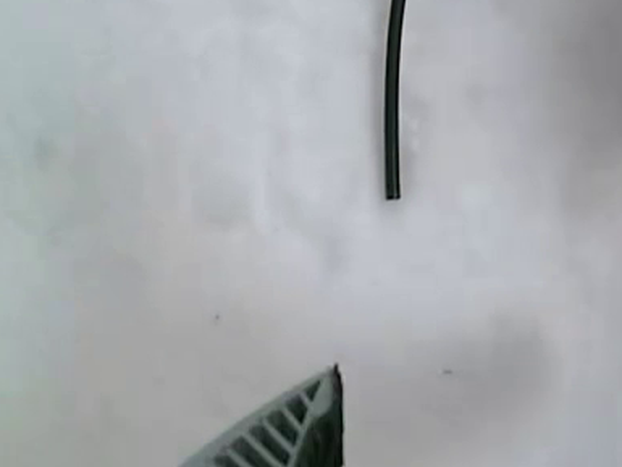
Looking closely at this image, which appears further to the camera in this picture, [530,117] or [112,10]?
[112,10]

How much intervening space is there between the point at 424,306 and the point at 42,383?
88 mm

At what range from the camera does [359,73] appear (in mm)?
154

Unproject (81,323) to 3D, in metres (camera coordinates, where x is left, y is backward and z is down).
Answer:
(0.051, -0.168, 0.020)

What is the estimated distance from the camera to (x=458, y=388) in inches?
5.66

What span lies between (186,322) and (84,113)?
5.3 centimetres

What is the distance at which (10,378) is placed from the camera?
6.76 inches

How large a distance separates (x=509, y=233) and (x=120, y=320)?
0.283 ft

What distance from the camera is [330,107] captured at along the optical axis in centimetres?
15.5

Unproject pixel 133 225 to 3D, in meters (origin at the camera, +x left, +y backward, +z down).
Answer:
(0.039, -0.166, -0.002)

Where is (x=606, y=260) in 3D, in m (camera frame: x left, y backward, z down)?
(-0.057, -0.138, 0.005)

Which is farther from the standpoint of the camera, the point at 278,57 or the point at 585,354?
the point at 278,57

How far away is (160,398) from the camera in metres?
0.16

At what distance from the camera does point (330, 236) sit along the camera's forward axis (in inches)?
6.03

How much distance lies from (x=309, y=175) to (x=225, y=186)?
1.9 cm

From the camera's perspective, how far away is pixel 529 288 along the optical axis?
14.1 centimetres

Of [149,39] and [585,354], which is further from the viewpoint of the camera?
[149,39]

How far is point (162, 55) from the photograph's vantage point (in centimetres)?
16.7

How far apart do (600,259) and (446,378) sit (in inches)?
1.50

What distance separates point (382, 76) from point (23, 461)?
0.12 m

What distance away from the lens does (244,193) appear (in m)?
0.16
